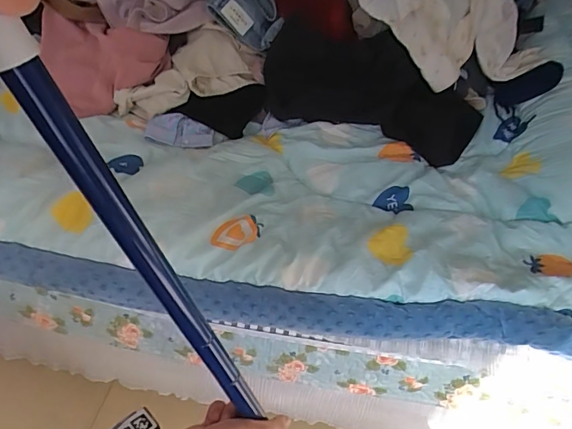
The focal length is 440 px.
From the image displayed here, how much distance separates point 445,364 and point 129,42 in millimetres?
888

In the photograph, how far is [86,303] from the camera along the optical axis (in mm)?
789

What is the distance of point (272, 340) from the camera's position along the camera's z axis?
765mm

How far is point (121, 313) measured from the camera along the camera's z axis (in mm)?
786

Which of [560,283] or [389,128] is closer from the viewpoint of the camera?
[560,283]

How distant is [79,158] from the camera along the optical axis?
0.831ft

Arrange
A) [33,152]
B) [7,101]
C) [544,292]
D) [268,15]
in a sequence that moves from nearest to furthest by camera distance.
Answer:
1. [544,292]
2. [33,152]
3. [7,101]
4. [268,15]

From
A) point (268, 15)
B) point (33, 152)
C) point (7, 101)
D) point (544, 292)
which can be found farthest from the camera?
point (268, 15)

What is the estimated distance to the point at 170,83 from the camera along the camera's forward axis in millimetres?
964

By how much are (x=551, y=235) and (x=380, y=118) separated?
398 mm

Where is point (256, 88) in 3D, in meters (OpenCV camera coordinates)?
(-0.066, -0.283, 1.000)

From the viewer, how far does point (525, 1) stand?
3.492 feet

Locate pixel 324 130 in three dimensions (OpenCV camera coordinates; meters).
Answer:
(0.082, -0.181, 0.956)

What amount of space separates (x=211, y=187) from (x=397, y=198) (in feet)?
1.167

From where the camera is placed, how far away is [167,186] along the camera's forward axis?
0.816 meters

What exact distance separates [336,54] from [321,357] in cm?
61.3

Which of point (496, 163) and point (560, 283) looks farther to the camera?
point (496, 163)

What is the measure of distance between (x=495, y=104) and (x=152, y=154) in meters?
0.779

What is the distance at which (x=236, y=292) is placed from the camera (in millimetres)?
730

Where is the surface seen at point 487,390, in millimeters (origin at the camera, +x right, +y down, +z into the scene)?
(338, 296, 747)

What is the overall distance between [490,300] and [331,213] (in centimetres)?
30.6

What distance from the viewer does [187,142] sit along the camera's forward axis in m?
0.934

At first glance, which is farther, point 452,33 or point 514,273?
point 452,33
